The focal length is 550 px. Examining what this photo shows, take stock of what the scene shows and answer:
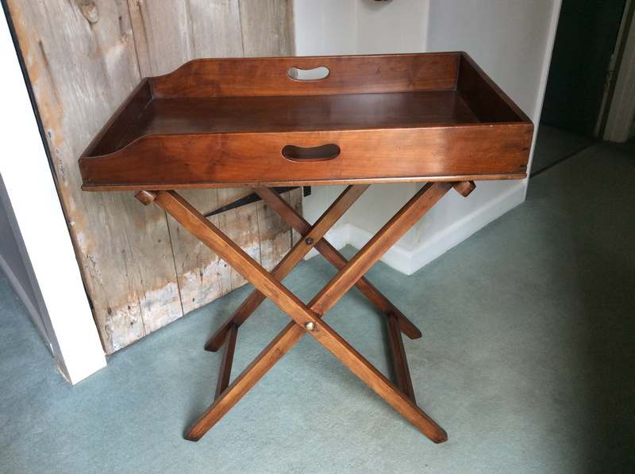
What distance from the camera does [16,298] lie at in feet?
7.01

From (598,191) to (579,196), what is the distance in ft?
0.40

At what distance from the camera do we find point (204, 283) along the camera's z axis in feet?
6.62

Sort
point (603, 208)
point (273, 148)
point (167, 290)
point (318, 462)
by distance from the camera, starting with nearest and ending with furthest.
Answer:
1. point (273, 148)
2. point (318, 462)
3. point (167, 290)
4. point (603, 208)

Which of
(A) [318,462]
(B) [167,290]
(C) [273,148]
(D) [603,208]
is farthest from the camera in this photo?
(D) [603,208]

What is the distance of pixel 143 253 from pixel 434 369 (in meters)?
1.00

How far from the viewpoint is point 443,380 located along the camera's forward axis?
1687 millimetres

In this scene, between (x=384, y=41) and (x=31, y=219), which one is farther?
(x=384, y=41)

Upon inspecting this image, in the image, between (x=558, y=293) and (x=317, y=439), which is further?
(x=558, y=293)

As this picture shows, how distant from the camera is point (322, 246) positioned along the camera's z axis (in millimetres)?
1727

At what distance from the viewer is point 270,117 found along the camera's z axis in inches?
51.2

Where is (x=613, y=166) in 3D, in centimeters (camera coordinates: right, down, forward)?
(168, -40, 312)

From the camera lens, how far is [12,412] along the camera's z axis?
1608mm

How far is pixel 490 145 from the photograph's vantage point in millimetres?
1041

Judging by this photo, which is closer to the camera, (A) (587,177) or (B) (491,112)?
(B) (491,112)

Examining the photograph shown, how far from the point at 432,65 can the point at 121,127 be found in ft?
2.59

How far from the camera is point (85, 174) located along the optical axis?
1034mm

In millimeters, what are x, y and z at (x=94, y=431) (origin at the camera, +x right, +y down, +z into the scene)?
(-626, 546, 1540)

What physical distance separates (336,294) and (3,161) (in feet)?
2.96

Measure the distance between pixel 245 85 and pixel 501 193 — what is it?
1569mm

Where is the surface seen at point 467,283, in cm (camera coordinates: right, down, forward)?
(59, 18, 215)

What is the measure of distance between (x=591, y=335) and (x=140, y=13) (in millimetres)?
1740

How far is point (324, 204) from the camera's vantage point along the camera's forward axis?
2.26 metres
